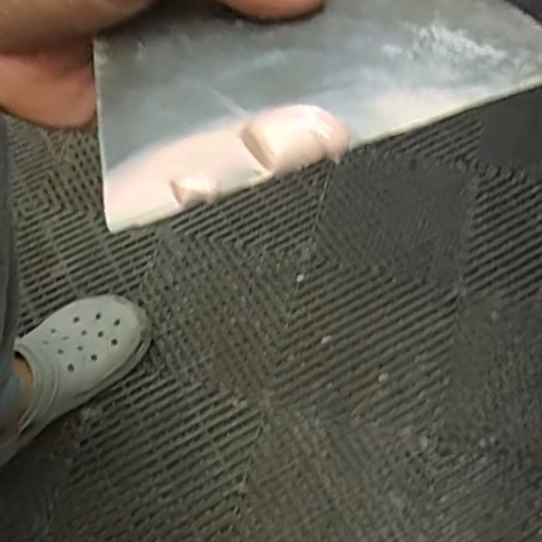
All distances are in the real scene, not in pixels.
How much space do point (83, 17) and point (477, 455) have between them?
661mm

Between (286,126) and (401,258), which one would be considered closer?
(286,126)

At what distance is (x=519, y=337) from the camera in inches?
31.80

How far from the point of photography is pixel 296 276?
855 mm

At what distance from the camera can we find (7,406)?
651mm

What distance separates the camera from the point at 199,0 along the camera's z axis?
0.22 meters

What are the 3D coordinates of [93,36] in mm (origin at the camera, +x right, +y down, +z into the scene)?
(-60, -79, 220)

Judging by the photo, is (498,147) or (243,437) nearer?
(243,437)

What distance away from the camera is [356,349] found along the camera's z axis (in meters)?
0.80

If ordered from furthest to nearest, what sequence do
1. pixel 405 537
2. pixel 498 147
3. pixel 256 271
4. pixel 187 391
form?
pixel 498 147
pixel 256 271
pixel 187 391
pixel 405 537

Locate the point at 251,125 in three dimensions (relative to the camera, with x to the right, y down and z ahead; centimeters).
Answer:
(-0.6, -4.1, 18.6)

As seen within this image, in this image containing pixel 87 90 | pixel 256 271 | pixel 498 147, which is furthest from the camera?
pixel 498 147

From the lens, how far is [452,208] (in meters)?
0.91

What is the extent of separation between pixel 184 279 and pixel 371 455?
0.33 meters

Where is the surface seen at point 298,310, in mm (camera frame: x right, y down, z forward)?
(35, 51, 829)

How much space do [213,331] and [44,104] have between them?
0.60m

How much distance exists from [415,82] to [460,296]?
2.235 ft

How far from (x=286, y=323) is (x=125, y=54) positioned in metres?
0.63

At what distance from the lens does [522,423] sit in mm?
752

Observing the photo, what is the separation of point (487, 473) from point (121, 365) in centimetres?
43.3

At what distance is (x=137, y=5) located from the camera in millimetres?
217

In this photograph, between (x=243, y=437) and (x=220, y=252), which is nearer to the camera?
(x=243, y=437)

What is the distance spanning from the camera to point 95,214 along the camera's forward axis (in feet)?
3.03
